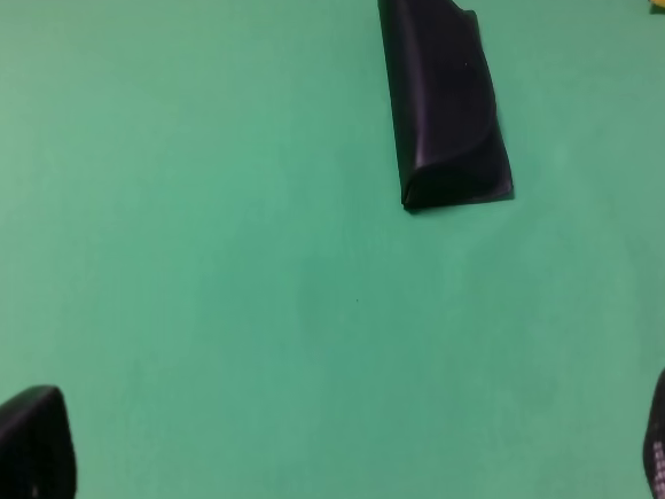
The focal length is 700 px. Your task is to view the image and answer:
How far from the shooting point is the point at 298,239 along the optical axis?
0.403 metres

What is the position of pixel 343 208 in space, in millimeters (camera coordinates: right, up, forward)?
(6, 24, 412)

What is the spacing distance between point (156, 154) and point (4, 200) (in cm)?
9.2

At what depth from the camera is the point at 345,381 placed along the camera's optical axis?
1.202ft

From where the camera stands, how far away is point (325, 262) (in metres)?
0.397

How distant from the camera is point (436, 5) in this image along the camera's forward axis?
442 millimetres

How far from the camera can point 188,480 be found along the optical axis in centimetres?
34.5

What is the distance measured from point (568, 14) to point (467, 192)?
169mm

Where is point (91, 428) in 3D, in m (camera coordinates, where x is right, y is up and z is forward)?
(-0.123, -0.091, 0.356)

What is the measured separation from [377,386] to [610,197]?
18.1 cm

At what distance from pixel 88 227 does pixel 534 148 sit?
272 millimetres

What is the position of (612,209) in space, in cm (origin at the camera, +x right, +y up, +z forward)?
(16.4, 2.3, 41.3)

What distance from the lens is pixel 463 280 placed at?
0.393m

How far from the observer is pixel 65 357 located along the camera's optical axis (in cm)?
37.2

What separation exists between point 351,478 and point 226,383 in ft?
0.264

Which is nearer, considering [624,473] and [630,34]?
[624,473]

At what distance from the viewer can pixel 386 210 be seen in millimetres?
412

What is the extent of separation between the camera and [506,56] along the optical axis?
466mm

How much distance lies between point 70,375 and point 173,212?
0.352 feet
